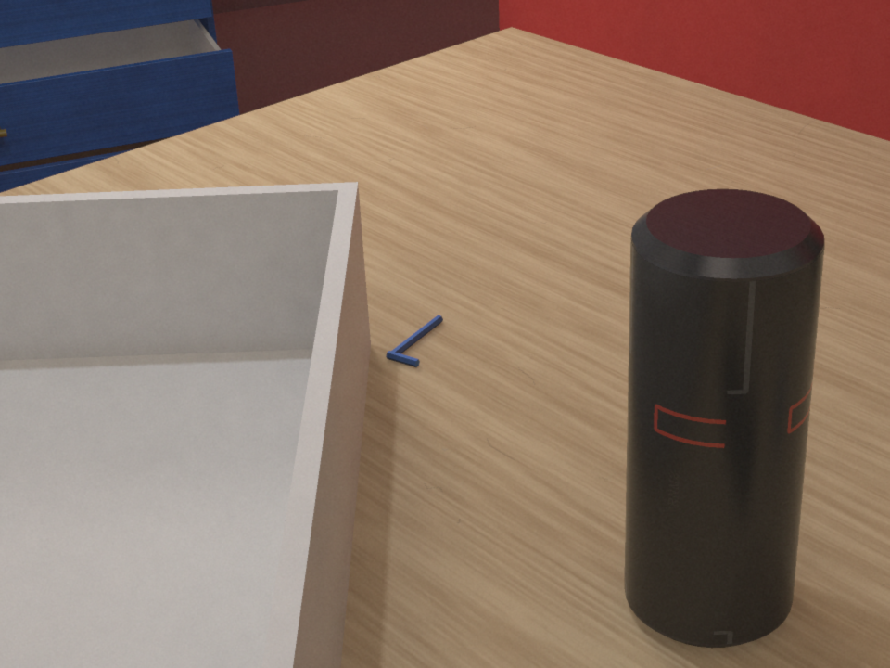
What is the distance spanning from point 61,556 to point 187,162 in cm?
35.3

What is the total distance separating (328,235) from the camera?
600mm

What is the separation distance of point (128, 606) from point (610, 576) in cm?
15.8

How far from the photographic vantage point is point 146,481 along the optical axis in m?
0.55

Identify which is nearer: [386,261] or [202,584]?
[202,584]

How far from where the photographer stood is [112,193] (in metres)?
0.60

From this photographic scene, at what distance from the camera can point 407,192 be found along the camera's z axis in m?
0.77

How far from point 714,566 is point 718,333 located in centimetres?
7.9

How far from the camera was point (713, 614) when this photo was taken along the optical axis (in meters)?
0.45

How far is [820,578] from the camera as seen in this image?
0.49 metres

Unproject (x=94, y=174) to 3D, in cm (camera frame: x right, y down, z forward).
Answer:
(-19.1, -8.6, 80.9)

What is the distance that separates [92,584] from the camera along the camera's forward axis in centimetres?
49.5

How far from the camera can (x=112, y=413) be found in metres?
0.59

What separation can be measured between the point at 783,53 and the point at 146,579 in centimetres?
50.5

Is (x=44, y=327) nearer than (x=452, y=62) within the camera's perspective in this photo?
Yes

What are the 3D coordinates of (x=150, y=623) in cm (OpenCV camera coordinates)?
(-9.4, 9.3, 47.6)
